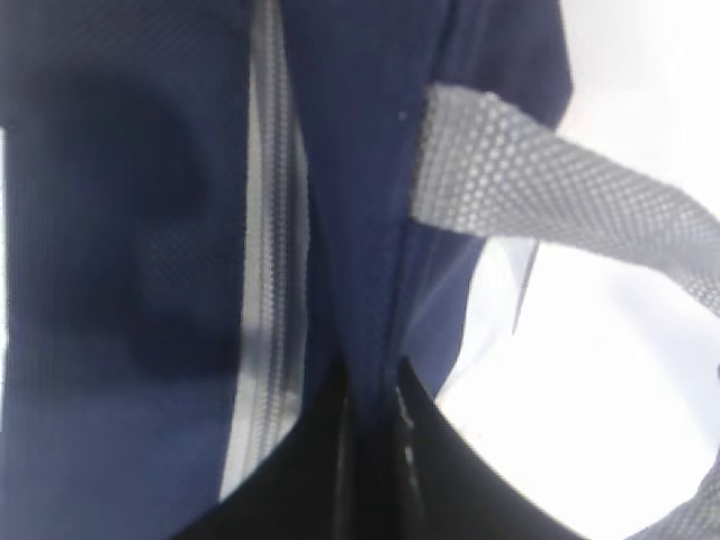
Judge whether the spot at (x=435, y=468) lies more than 40 mm away from the camera.
a: No b: Yes
b: Yes
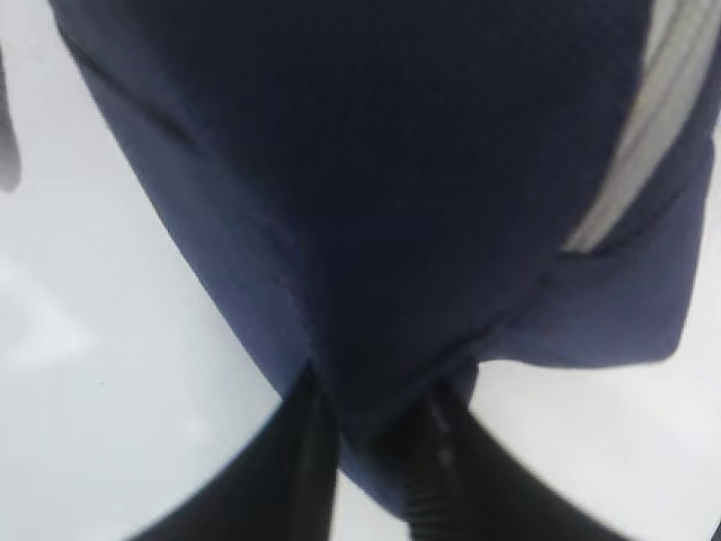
Judge whether the spot at (x=86, y=436) lies more than 100 mm away from the camera.
a: Yes b: No
a: Yes
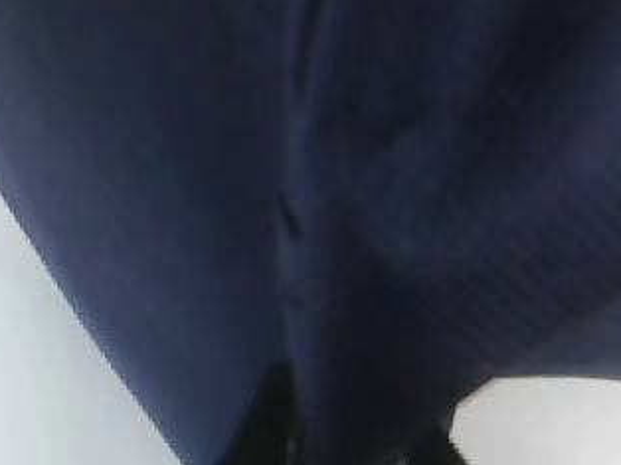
Judge whether the spot at (x=596, y=432) lies more than 500 mm away from the camera.
a: No b: Yes
a: No
